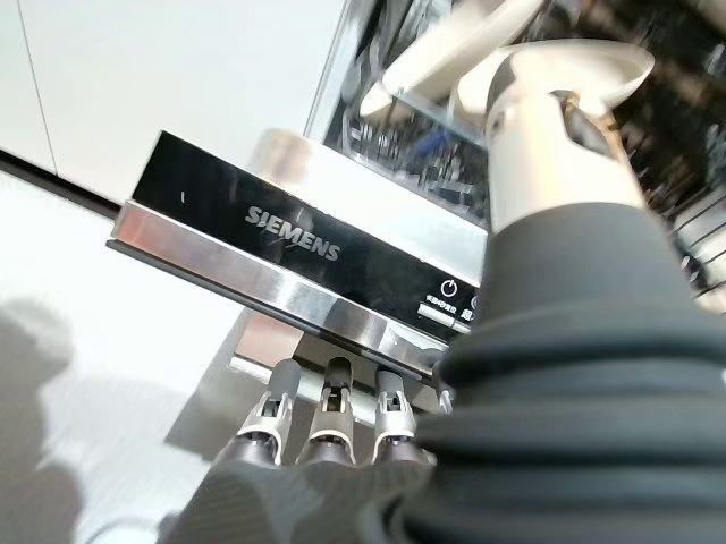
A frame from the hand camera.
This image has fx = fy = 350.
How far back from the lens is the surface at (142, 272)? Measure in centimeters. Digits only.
62.3
